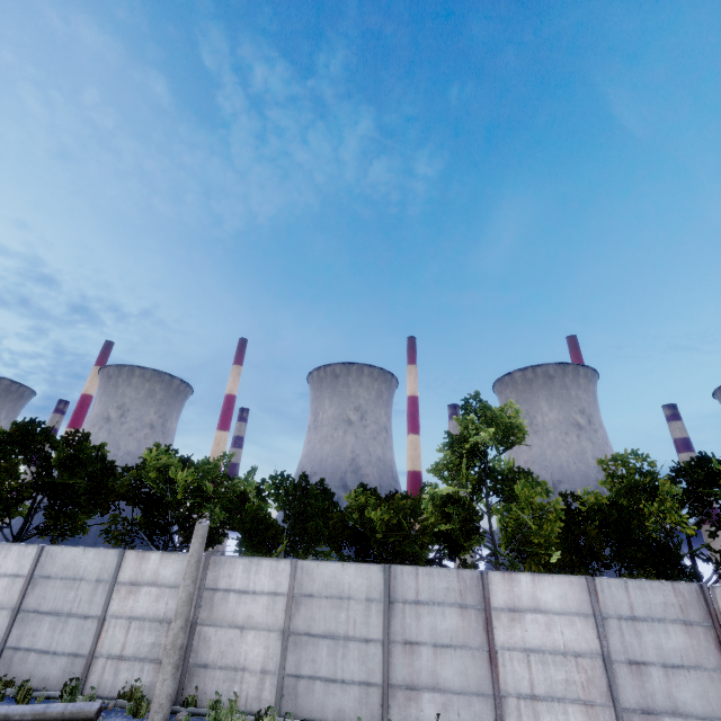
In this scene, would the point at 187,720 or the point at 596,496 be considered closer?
the point at 187,720

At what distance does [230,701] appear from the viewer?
31.0 feet

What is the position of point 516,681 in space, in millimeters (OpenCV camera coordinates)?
(4108, 8439, 9492)

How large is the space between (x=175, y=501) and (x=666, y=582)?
18327mm

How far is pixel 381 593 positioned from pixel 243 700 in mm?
4596

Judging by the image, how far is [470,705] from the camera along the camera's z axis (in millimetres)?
9367

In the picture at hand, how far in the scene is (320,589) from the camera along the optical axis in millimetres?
10891

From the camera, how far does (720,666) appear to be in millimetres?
9164

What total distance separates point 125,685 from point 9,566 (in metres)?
5.93

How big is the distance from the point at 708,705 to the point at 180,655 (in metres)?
13.5

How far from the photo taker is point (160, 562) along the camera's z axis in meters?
11.7

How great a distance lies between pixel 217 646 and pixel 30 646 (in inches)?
236

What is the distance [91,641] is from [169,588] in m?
2.55

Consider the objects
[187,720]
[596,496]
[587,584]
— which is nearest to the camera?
[187,720]

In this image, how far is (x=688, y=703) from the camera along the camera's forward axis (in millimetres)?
8922

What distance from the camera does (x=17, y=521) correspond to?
75562 millimetres

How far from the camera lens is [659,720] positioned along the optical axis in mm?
8844

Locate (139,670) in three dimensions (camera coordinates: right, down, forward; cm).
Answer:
(-643, 902, 1048)

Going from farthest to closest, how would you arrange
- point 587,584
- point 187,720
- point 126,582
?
point 126,582 → point 587,584 → point 187,720

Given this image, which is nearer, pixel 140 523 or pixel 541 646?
pixel 541 646

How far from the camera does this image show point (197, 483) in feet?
59.7

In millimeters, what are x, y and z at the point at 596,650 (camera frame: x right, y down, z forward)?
(6296, 7739, 9617)
